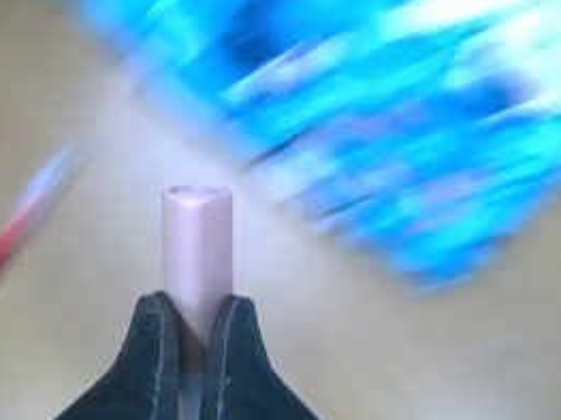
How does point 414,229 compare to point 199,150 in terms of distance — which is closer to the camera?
point 414,229

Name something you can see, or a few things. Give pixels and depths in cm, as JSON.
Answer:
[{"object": "pale pink pen", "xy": [197, 241], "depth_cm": 13.3}]

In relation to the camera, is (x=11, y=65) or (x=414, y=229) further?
(x=11, y=65)

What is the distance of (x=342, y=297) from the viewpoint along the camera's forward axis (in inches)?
15.08

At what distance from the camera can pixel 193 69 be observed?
37.3cm

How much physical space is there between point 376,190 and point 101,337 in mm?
143

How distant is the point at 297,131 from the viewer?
359 millimetres

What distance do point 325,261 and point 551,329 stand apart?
0.341ft

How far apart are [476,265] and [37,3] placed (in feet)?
0.815

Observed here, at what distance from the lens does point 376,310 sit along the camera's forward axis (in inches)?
15.01

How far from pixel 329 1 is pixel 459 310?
0.486ft

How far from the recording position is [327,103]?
1.163 feet

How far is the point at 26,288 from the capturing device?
1.282 ft

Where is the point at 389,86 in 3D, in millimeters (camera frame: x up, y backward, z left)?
(52, -353, -45)

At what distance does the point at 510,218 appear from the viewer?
1.188 feet

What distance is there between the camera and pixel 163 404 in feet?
0.314

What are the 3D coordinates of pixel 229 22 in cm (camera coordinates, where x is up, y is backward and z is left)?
(8.2, -36.7, 2.3)
